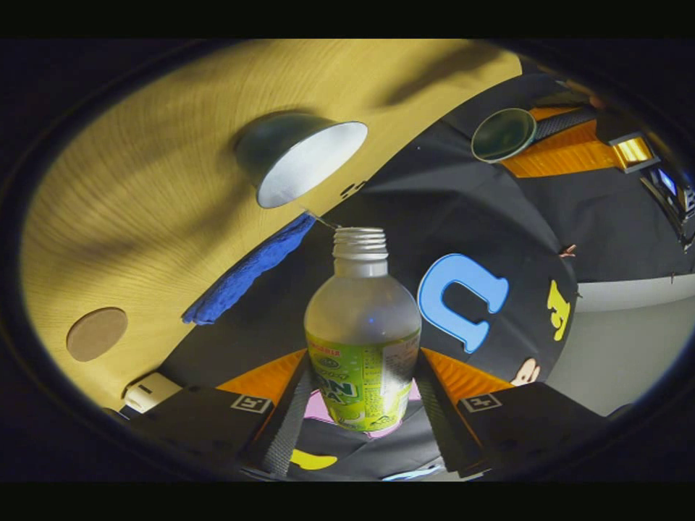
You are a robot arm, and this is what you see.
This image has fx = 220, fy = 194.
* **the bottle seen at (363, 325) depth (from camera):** 9.7 cm
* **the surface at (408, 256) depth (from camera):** 62.5 cm
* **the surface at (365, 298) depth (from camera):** 10.4 cm
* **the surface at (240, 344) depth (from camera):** 42.7 cm
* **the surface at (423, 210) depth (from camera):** 65.7 cm
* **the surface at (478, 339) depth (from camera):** 53.8 cm
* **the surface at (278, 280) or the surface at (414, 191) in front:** the surface at (278, 280)
